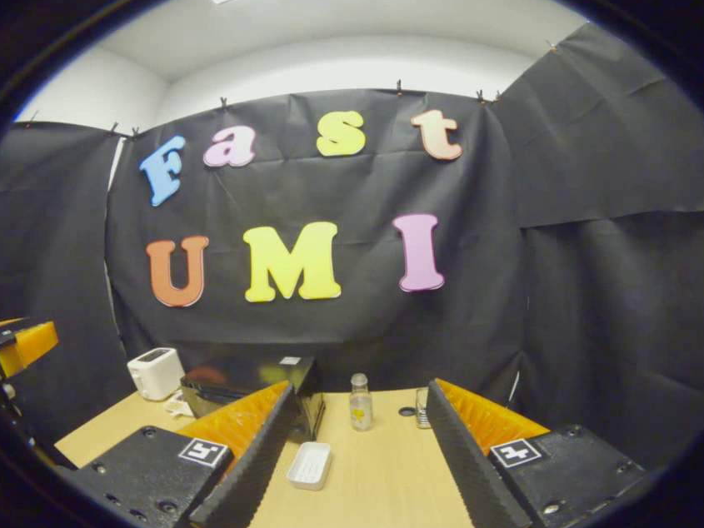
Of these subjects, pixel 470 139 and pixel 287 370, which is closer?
pixel 287 370

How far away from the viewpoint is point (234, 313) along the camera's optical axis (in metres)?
0.934

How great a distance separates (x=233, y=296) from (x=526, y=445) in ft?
3.357

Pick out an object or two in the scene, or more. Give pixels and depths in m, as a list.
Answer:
- white tray (310, 465): 0.404 m

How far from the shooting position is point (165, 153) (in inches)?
38.63

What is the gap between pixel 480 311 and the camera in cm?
91.2

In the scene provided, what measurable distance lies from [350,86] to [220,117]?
649mm

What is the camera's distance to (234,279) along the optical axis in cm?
94.5

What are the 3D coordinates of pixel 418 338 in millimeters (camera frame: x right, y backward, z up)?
(243, -919, -306)

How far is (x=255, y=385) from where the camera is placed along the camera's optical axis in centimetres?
54.3

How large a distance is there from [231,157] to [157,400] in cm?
113.7

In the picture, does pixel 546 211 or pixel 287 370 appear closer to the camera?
pixel 287 370

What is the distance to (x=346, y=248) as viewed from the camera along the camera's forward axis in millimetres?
961

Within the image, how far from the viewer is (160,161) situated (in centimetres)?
97.1

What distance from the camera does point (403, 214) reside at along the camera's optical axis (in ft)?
3.157

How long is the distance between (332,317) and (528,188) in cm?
93.6

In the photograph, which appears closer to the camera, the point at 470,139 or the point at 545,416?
the point at 545,416

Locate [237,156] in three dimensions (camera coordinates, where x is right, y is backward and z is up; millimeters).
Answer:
(-485, -976, 523)
